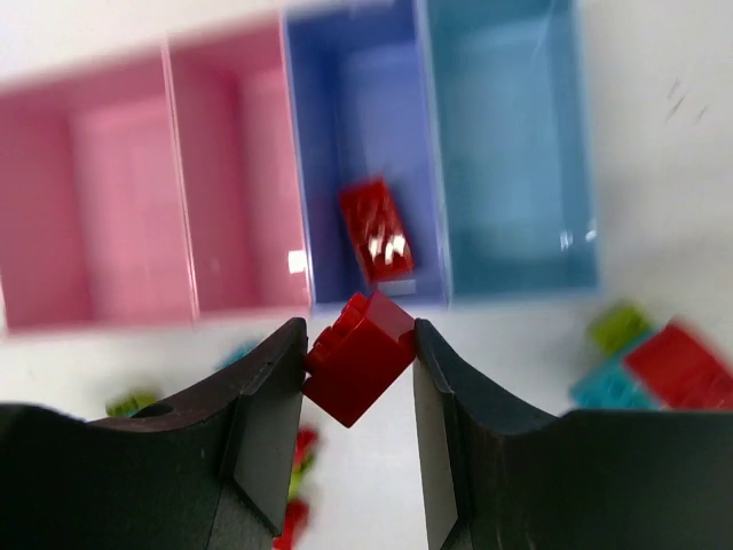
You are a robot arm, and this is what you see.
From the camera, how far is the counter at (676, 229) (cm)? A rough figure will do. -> Estimated at 27 centimetres.
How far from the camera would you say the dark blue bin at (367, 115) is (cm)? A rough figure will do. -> It's 30 centimetres away.
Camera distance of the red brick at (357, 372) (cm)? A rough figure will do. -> The camera is 13 centimetres from the red brick at (357, 372).
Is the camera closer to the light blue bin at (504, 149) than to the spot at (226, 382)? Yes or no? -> No
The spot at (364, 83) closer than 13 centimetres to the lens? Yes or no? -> No
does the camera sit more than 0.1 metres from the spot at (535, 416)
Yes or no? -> No
